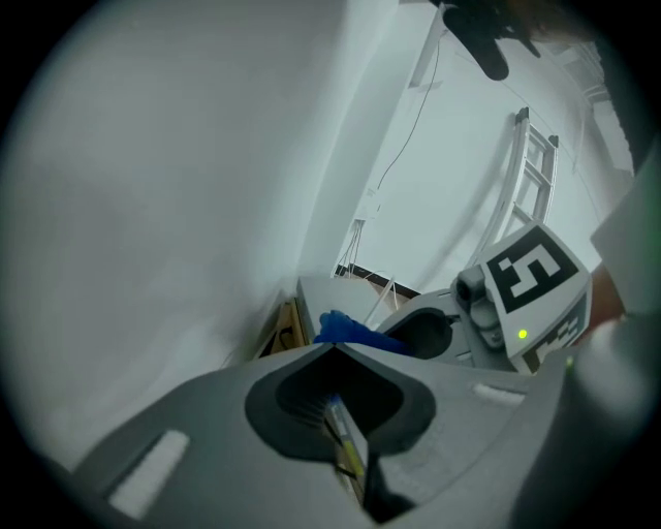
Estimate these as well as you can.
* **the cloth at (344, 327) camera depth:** 12.6 centimeters.
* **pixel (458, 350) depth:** 9.0 centimeters.
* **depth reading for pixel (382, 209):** 104.7 centimeters.
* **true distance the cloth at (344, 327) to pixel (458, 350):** 9.3 centimeters.
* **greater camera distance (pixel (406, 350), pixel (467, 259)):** Pixel (467, 259).
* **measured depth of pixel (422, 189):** 93.7 centimeters.
